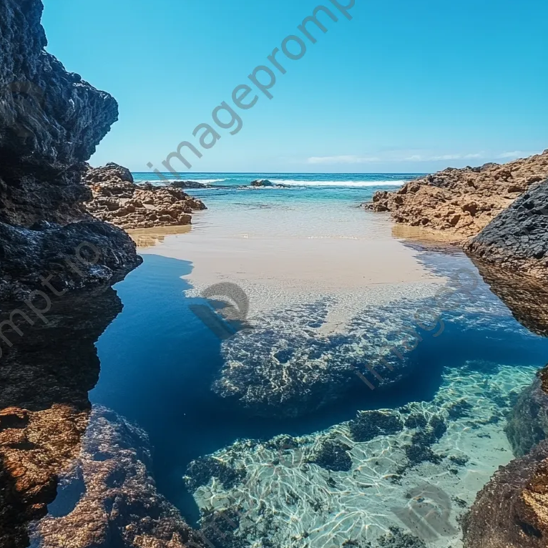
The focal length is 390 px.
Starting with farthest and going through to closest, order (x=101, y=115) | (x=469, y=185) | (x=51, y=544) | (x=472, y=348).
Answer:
(x=469, y=185), (x=101, y=115), (x=472, y=348), (x=51, y=544)

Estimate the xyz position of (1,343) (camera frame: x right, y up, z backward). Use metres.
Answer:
(-3.91, -0.99, -6.06)

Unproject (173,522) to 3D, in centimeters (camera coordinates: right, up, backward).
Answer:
(-81, -205, -340)

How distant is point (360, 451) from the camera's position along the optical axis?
4.33m

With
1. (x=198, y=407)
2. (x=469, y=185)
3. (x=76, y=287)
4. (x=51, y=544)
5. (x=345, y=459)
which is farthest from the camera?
(x=469, y=185)

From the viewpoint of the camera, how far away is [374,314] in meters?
7.57

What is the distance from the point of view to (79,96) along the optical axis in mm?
11734

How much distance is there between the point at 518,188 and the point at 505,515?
21.6 metres

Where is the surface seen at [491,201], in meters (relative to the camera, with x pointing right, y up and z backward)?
(10.82, 3.60, -18.66)

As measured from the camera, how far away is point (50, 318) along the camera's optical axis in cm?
726

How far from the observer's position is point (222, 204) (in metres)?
32.8

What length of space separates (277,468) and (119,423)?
184 centimetres

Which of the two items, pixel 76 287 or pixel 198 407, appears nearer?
pixel 198 407

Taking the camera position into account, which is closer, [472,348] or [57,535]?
[57,535]

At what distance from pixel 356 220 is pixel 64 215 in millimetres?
15460

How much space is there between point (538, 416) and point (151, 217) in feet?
62.5

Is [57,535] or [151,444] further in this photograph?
[151,444]

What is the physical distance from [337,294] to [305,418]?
13.7 ft

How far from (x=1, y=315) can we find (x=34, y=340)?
4.42 feet

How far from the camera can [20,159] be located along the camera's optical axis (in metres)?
8.91

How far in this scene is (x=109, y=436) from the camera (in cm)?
429

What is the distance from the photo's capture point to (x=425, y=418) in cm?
483

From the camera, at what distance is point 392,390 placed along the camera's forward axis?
5.42 m
